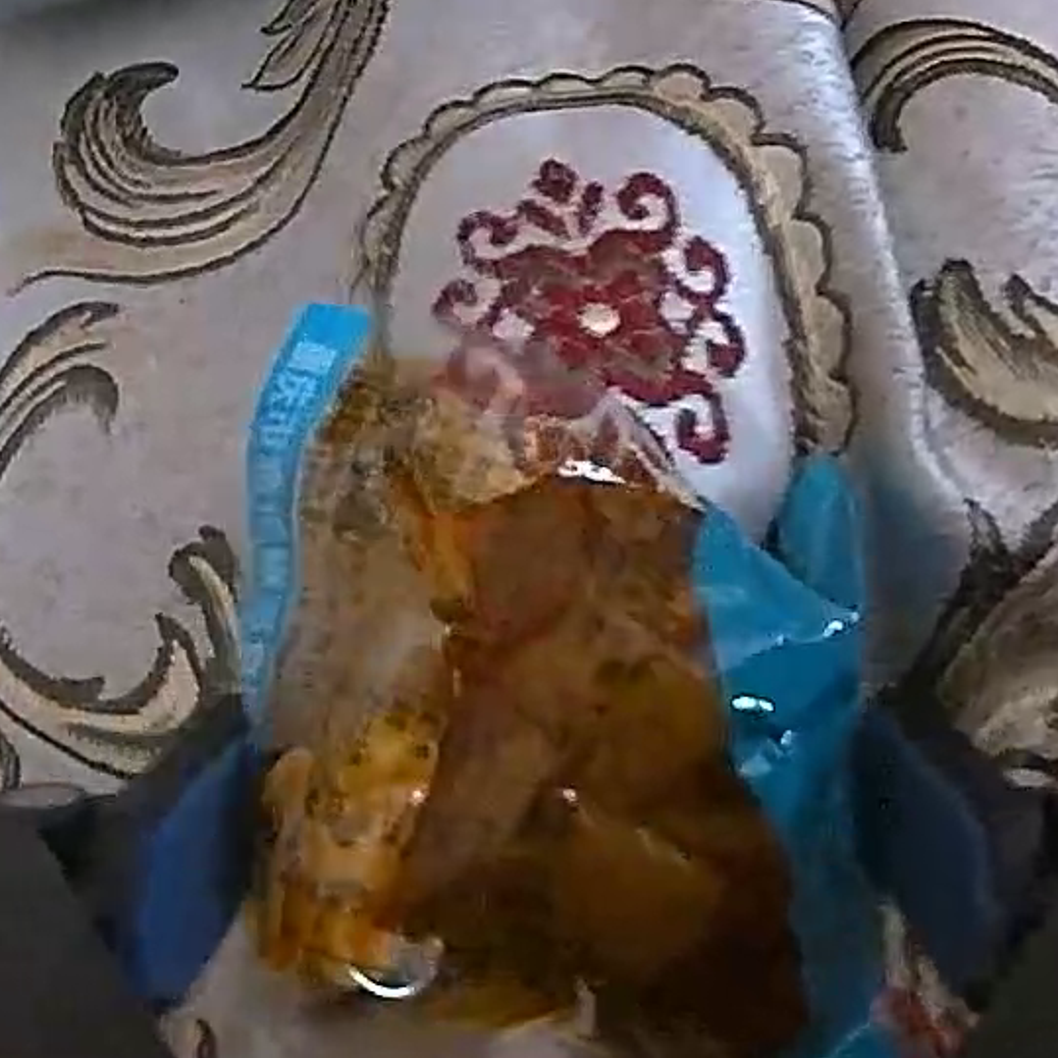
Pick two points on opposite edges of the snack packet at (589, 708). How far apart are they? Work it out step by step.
Real size ≈ 6.1 cm
Endpoints: (254, 722), (860, 698)
Apparent size = √((860 − 254)² + (722 − 698)²) = 606 px
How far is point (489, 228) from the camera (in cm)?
17.2
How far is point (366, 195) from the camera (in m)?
0.20
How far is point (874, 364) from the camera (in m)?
0.16
